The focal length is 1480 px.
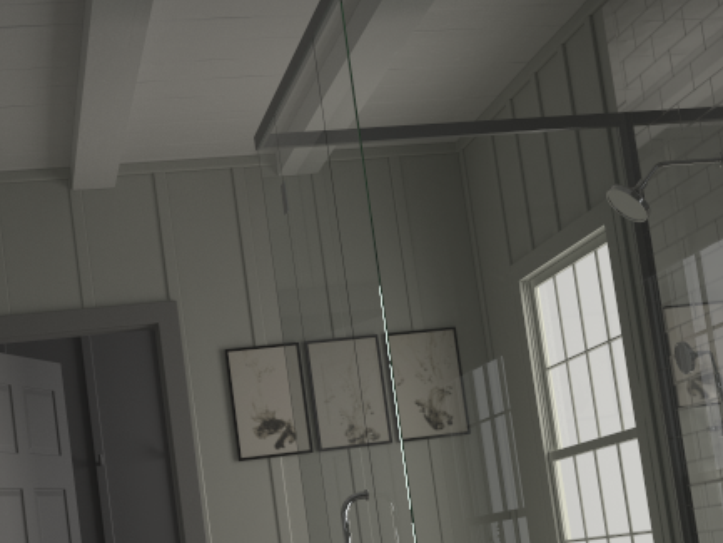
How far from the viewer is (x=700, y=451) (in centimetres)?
331

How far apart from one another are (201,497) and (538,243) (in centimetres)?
293

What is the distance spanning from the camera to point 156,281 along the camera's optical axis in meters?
6.06

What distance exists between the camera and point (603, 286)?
335 centimetres

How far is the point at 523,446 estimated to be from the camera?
3223 millimetres

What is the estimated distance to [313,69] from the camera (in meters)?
3.68

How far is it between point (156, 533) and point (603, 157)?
430 cm

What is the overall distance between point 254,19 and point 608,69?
161 centimetres

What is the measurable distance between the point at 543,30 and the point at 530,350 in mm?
747

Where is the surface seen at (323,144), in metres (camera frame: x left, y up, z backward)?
(0.09, 0.31, -3.65)

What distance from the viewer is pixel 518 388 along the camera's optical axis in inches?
128

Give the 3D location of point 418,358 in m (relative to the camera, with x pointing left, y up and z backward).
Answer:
(-0.12, -0.19, -3.21)

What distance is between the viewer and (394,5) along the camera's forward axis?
3.38 meters

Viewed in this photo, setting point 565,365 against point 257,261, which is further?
point 257,261

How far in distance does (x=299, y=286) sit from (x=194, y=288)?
6.78ft

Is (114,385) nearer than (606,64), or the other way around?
(606,64)

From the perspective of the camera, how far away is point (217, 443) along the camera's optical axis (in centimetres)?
597

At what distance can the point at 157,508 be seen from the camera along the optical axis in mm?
7145

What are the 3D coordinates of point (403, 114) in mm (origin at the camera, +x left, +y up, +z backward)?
(-95, 347, -3331)

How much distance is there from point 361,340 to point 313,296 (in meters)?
0.51

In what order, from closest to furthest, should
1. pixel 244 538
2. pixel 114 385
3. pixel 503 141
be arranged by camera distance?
pixel 503 141, pixel 244 538, pixel 114 385

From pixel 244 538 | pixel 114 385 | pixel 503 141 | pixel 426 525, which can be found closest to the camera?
pixel 426 525

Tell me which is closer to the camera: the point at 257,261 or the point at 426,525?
the point at 426,525
